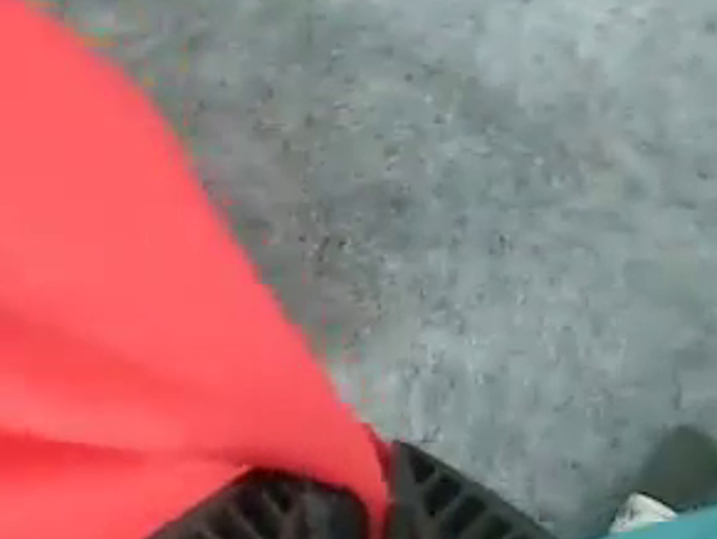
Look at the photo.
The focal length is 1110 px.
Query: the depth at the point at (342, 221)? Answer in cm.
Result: 22.3 centimetres, roughly.
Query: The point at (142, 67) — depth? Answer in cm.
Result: Estimated at 21.6 centimetres.
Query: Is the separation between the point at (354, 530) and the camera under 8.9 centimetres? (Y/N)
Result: N
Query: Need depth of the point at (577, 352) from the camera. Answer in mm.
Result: The depth is 232 millimetres.
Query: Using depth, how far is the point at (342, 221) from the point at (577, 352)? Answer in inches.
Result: It's about 2.2 inches.
